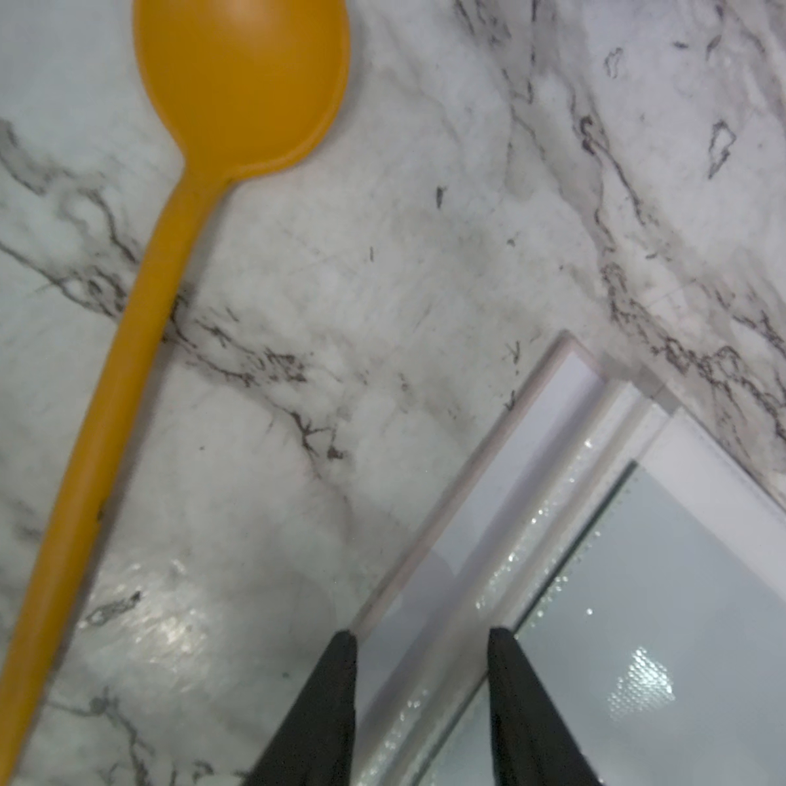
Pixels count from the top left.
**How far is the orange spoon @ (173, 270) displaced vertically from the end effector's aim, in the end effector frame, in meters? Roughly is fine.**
0.07 up

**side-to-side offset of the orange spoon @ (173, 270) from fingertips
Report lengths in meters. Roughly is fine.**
0.05 to the left

